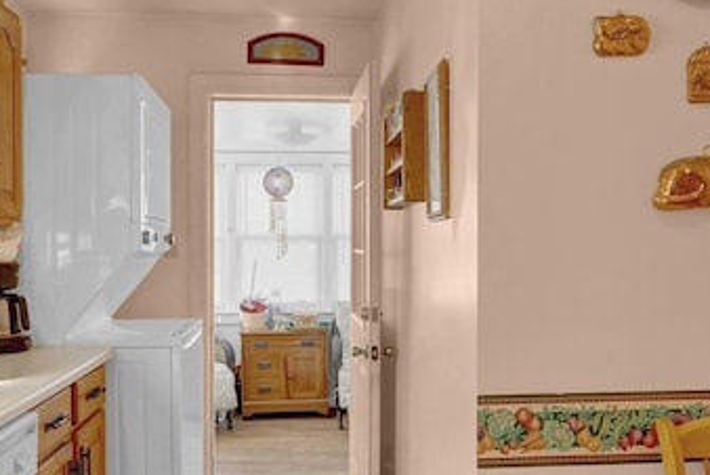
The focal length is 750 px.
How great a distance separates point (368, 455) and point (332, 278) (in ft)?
12.4

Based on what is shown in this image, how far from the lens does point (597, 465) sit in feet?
5.91

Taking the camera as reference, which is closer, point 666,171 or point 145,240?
point 666,171

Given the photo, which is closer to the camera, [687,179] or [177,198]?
[687,179]

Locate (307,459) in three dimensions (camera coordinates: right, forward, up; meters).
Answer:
(-0.29, 4.64, -1.37)

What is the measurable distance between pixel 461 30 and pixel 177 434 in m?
1.86

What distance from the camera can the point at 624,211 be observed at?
1815mm

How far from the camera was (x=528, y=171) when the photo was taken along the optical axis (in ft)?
5.87

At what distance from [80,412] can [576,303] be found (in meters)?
1.71

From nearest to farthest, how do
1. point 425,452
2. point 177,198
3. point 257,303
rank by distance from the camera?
point 425,452
point 177,198
point 257,303

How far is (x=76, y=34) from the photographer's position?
12.2ft

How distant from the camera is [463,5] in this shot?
6.41ft

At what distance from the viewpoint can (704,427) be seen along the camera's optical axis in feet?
5.55

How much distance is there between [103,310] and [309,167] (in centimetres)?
389

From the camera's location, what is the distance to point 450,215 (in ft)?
6.87

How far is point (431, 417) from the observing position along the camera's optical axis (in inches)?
93.0

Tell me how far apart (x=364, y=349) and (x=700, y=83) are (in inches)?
70.0

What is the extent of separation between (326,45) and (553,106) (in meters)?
2.24

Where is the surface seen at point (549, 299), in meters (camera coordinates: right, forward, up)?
(0.46, 1.80, -0.15)

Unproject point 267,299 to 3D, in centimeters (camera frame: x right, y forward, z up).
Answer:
(-78, 668, -55)

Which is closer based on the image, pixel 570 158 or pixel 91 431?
pixel 570 158

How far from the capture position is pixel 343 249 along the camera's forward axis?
6858 millimetres

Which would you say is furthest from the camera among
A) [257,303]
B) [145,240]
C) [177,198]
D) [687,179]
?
[257,303]
